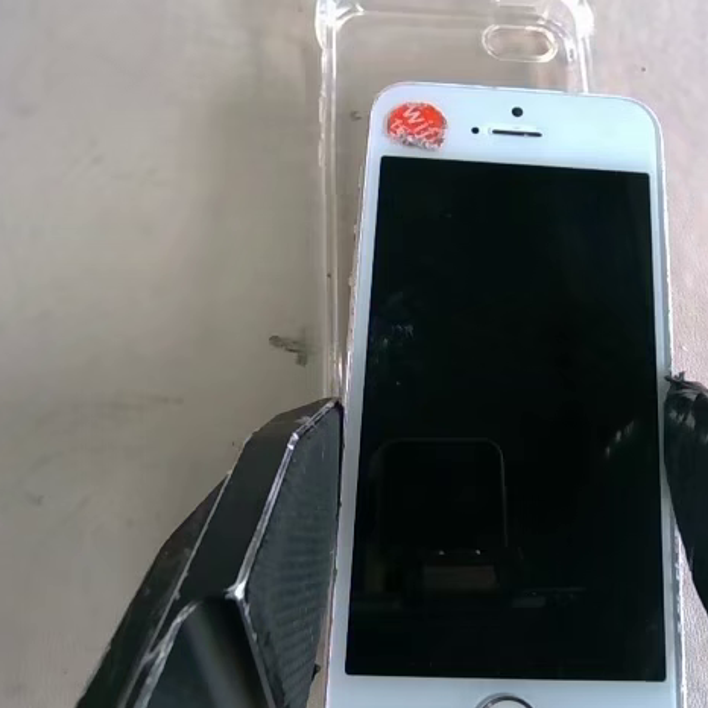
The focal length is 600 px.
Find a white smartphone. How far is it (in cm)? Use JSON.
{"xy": [506, 581], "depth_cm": 9.1}
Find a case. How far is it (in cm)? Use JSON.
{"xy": [531, 44], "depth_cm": 13.4}
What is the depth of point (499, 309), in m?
0.103
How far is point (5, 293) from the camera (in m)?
0.109
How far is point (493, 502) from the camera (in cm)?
9.4
